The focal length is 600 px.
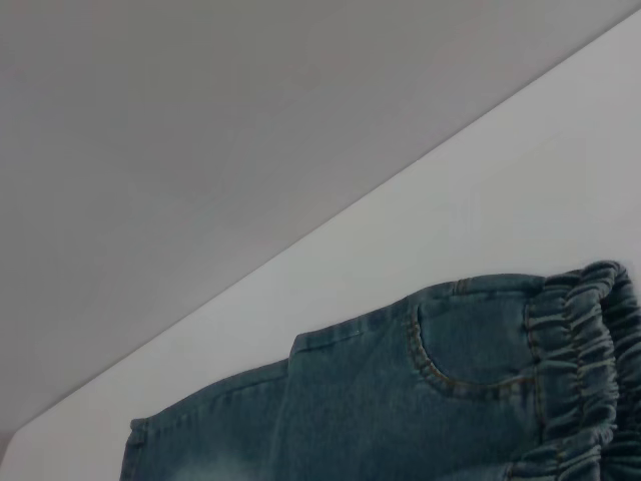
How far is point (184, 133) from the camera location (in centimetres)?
44.6

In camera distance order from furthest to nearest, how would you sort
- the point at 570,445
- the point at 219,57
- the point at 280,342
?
1. the point at 280,342
2. the point at 219,57
3. the point at 570,445

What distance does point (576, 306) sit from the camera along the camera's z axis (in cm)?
29.9

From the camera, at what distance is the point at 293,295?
534mm

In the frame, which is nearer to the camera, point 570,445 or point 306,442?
point 570,445

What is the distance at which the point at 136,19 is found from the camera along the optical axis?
14.41 inches

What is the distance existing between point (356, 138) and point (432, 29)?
0.341 ft

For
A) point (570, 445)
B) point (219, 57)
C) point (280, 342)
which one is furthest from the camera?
point (280, 342)

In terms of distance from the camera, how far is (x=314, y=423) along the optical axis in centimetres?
42.1

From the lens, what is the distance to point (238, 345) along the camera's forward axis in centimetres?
56.3

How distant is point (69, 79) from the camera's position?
399 mm

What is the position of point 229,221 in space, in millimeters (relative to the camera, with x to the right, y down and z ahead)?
(-86, -18, 538)

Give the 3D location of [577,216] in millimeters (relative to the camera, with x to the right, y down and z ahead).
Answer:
(145, -15, 355)

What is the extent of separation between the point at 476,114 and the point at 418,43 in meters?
0.086

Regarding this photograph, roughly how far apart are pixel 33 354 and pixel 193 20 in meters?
0.508

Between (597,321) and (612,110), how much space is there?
150mm

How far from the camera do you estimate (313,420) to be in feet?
1.389

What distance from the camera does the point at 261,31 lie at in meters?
0.379

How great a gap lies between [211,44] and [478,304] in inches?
9.03

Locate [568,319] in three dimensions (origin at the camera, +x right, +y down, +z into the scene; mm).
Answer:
(119, 38, 301)

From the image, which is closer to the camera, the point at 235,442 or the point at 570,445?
the point at 570,445

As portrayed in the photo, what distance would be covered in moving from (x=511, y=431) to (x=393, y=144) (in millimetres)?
242

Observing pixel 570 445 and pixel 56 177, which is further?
pixel 56 177
